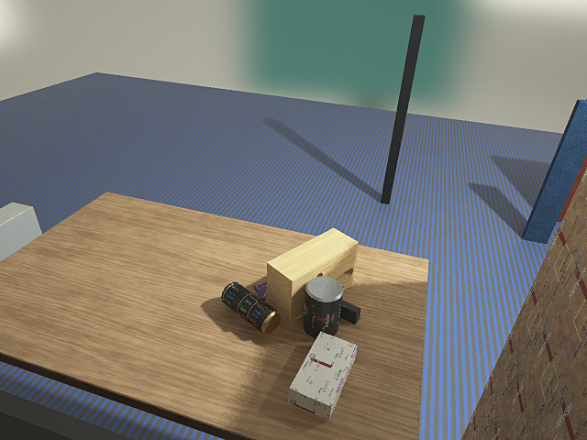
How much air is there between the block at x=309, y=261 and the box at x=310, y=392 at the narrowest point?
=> 0.07 metres
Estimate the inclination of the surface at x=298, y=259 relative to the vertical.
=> 90°
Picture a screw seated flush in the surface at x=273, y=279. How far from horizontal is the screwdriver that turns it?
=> 0°
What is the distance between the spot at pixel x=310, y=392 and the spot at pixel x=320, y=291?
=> 0.18 metres
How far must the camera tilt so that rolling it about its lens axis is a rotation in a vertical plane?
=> 32°
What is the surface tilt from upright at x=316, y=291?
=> 89°
